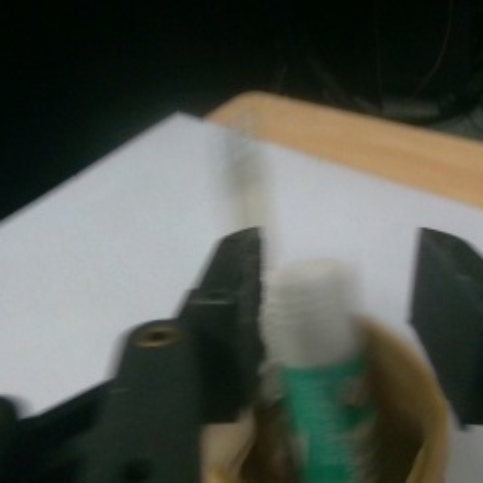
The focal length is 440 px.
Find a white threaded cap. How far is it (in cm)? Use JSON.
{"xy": [312, 337], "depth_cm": 12.4}
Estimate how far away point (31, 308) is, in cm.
28.9
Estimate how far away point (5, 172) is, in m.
0.70
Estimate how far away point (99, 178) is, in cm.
40.0
